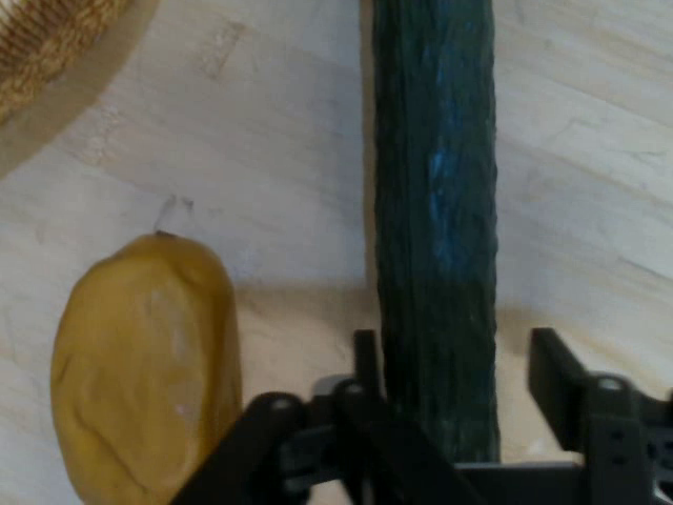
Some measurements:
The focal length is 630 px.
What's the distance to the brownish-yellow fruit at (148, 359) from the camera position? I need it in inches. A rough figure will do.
7 inches
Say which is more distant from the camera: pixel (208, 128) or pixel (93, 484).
pixel (208, 128)
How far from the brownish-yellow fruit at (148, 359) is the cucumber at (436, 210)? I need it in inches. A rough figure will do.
4 inches
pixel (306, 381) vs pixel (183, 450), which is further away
pixel (306, 381)
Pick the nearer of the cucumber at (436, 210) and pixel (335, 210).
the cucumber at (436, 210)
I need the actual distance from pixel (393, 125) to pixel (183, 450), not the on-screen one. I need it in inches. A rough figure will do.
4 inches
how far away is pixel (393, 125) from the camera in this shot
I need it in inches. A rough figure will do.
7 inches
